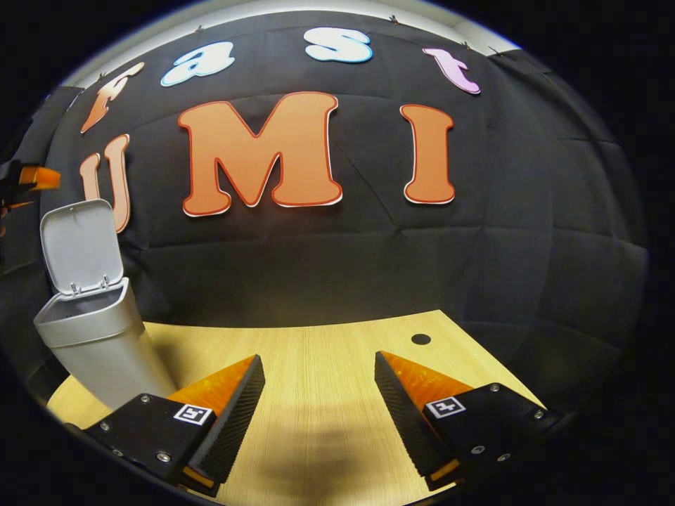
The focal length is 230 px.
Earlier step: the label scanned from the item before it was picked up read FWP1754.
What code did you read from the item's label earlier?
The label read FWP1754.
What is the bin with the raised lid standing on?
The bin is standing on the wooden table.
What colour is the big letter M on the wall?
Orange.
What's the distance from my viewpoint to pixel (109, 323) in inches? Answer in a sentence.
The z-distance from the camera to pixel (109, 323) is 7.1 in.
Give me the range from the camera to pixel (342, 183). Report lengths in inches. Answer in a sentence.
The distance between the lens and pixel (342, 183) is 18.9 in.
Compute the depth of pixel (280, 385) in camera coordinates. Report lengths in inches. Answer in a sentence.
Pixel (280, 385) sits 15.1 in from the camera.
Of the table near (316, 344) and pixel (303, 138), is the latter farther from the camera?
no
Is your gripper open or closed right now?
It is open.
